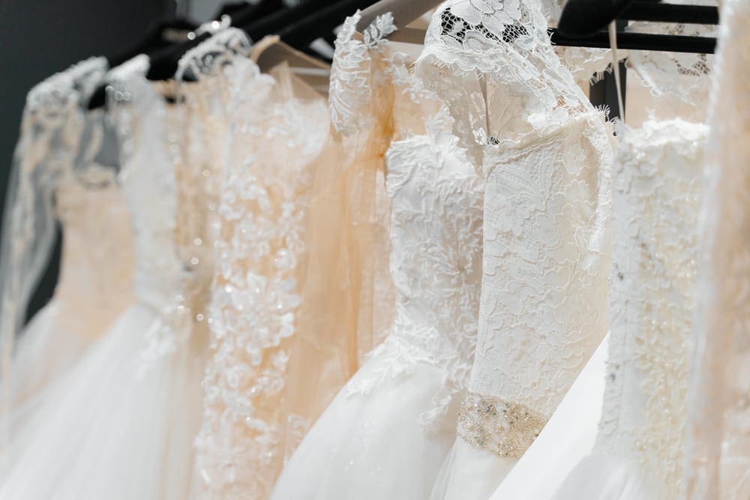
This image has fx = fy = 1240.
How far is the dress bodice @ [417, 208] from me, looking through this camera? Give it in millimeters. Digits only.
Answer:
1770
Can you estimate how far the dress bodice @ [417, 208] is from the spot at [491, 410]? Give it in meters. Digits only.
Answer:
0.338
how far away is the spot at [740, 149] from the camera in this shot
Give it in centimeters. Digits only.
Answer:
125.3
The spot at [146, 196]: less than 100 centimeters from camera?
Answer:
No.
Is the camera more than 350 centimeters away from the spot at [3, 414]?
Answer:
No.
